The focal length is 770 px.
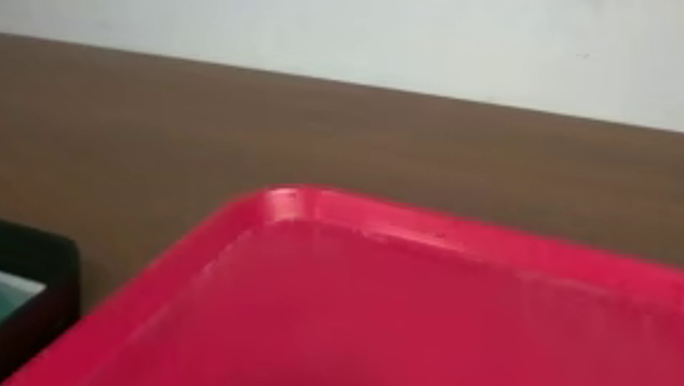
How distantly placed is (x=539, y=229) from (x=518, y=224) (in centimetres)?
1.4

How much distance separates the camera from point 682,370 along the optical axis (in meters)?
0.35

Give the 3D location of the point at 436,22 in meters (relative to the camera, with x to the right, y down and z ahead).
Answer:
(0.079, -0.141, 0.626)

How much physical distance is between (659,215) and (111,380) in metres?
0.34

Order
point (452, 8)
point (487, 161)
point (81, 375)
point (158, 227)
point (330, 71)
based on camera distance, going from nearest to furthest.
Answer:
point (81, 375), point (158, 227), point (487, 161), point (452, 8), point (330, 71)

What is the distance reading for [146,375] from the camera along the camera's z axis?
1.183 feet

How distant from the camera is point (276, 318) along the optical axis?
394 mm

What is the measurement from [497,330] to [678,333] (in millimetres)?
92

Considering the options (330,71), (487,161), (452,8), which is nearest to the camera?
(487,161)

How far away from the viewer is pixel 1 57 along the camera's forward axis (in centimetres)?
74.5

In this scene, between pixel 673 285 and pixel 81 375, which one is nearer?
pixel 81 375

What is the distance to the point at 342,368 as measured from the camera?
361mm

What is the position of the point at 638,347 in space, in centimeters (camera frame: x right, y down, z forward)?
(14.6, 7.6, 36.7)

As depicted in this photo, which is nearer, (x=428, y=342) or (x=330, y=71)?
(x=428, y=342)

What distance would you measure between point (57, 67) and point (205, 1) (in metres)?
0.15

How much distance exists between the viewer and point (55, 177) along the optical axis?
1.757ft

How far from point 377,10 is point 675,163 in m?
0.27

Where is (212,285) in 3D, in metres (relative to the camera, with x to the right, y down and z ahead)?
(-0.069, 0.050, 0.419)

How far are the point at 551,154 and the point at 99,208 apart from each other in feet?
1.04

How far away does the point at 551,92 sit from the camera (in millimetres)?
615

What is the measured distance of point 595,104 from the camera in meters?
0.60

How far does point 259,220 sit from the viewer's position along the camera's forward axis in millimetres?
470

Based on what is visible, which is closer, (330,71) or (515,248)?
(515,248)
